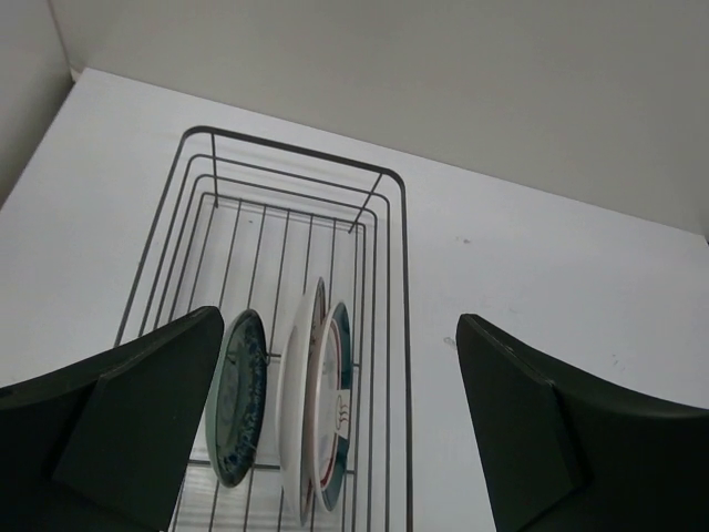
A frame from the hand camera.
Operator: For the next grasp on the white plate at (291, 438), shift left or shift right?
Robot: Left.
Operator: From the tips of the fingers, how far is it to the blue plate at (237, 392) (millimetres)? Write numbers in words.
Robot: Two hundred eighty-four millimetres.
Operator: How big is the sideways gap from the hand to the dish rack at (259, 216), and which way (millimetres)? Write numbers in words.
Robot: Left by one hundred nineteen millimetres.
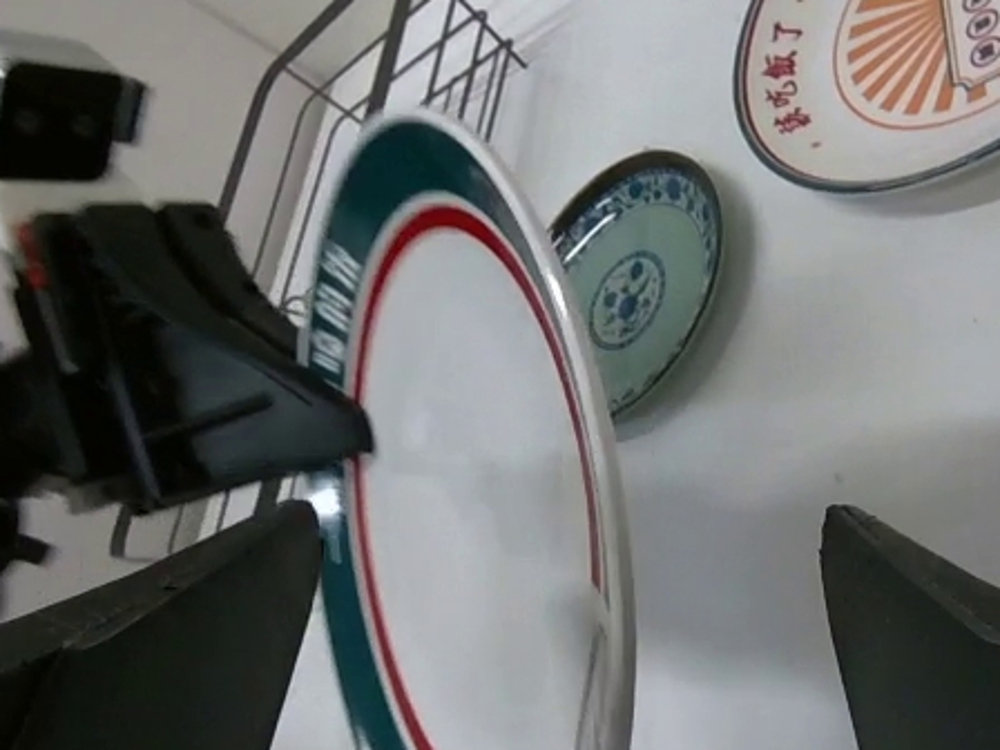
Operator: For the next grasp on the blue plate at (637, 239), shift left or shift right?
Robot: Right.
